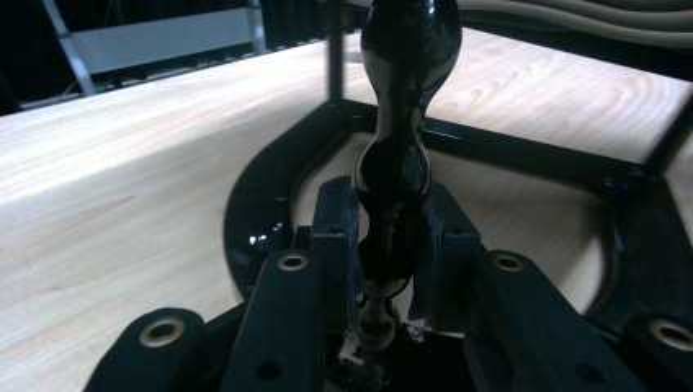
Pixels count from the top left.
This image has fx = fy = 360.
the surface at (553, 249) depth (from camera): 20.7 cm.
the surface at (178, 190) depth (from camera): 24.3 cm.
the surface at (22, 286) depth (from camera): 18.0 cm.
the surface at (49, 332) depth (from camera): 16.1 cm.
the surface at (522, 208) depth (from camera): 23.5 cm.
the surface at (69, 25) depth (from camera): 126.8 cm.
